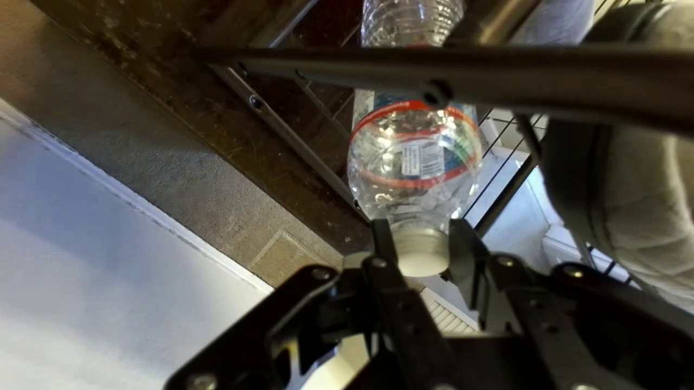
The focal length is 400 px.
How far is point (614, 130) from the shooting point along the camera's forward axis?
10.5 cm

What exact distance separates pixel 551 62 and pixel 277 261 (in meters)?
1.37

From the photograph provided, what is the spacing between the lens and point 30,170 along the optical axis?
0.72m

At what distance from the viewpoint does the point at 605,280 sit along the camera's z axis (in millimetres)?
116

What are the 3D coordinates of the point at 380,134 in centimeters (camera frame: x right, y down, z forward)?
(1.3, -2.8, 17.6)

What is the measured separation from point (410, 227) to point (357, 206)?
1.066 ft

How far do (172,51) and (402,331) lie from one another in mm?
347

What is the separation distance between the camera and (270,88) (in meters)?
0.40

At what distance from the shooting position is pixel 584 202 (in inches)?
4.78

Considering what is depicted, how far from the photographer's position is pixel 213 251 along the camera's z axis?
4.011 feet

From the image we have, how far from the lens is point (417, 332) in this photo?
0.09 meters

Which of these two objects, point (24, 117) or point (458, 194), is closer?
point (458, 194)

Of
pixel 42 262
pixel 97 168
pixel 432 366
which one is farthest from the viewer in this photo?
pixel 97 168

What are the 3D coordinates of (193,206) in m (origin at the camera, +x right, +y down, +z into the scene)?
(-0.460, 0.026, 1.167)

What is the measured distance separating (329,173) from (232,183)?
84.5 cm

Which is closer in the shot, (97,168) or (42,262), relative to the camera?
(42,262)

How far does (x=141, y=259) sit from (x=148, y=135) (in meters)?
0.42

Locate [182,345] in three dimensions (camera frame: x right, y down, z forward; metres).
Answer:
(-0.246, 0.218, 0.585)

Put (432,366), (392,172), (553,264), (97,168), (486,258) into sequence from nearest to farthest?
(432,366) → (486,258) → (392,172) → (97,168) → (553,264)

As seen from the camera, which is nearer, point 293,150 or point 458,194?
point 458,194

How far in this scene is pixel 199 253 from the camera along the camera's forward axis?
1.15 m

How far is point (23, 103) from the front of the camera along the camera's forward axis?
88.4 centimetres

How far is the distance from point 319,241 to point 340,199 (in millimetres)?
1002
